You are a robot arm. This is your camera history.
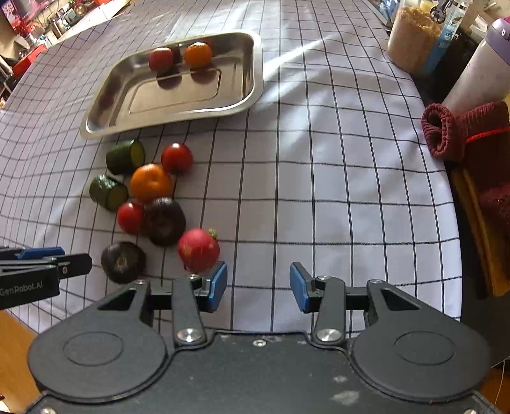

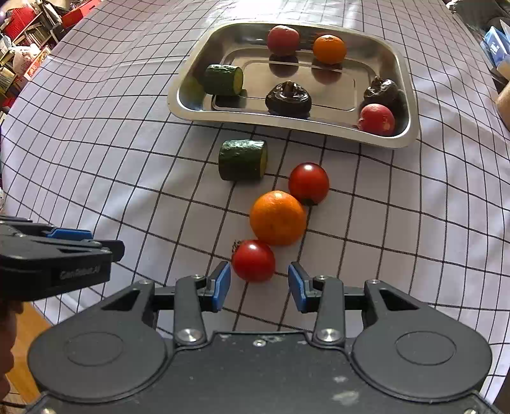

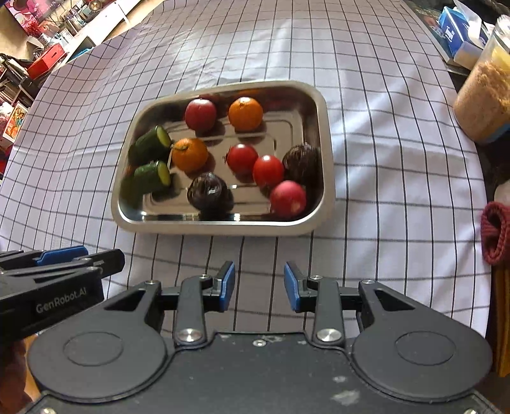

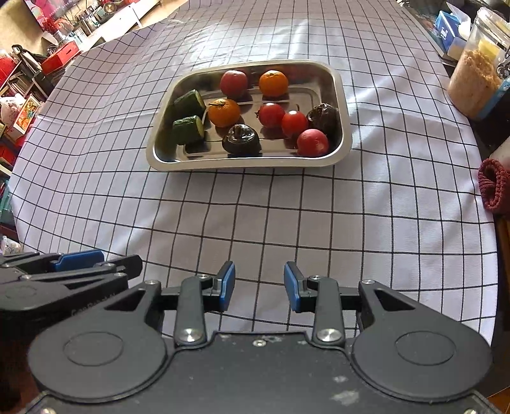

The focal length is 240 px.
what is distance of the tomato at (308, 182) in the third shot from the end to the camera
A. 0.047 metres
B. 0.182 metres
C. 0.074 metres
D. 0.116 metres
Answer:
B
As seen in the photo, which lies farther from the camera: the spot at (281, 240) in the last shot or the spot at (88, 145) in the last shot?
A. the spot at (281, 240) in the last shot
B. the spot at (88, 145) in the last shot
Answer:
B
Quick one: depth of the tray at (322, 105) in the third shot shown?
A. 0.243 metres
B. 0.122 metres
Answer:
A
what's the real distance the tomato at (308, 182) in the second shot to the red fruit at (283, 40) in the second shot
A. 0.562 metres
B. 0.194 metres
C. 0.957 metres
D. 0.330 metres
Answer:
B
